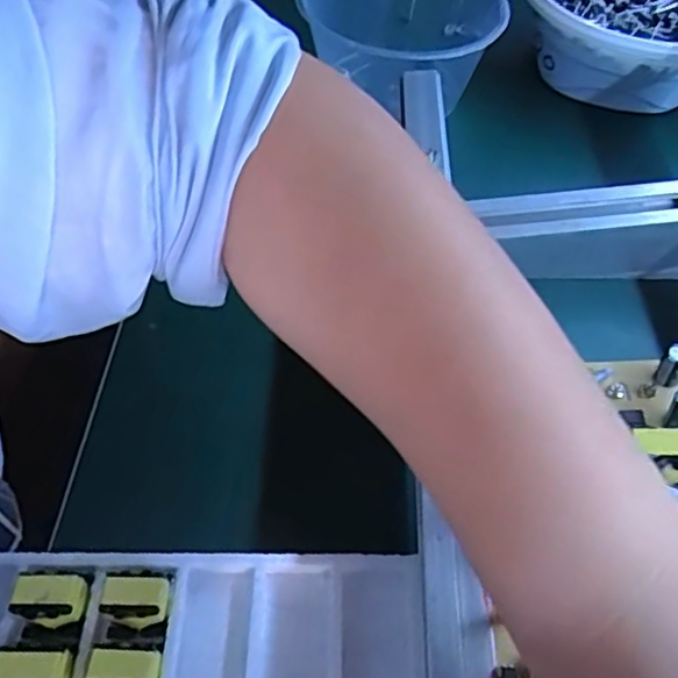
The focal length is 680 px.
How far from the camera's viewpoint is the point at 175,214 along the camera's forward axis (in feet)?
0.70

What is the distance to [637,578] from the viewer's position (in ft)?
0.48

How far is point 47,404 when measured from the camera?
1.465ft

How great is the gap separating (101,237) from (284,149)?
62 millimetres

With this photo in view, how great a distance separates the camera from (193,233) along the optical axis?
0.723 ft

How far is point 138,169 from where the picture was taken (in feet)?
0.65

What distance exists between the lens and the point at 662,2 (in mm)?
522

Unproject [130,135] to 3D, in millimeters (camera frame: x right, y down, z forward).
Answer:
(-59, -58, 193)

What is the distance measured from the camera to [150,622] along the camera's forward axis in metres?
0.27

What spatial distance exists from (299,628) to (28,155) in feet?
0.66

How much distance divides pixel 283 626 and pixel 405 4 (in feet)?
1.56

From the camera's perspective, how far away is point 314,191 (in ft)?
0.68

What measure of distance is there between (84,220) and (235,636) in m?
0.17

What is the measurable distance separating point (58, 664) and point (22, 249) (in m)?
0.15

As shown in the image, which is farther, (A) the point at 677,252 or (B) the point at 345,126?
(A) the point at 677,252

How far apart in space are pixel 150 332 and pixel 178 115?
199 mm

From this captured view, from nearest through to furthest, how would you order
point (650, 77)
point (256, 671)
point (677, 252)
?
1. point (256, 671)
2. point (677, 252)
3. point (650, 77)

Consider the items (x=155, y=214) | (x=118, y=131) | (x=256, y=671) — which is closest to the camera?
(x=118, y=131)

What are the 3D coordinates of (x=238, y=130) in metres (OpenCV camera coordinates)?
(-0.030, -0.062, 0.201)

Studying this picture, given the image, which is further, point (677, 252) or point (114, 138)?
point (677, 252)

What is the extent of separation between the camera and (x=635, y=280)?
1.351ft

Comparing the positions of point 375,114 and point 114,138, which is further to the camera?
point 375,114

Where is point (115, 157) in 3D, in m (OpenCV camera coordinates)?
(-0.063, -0.052, 0.193)
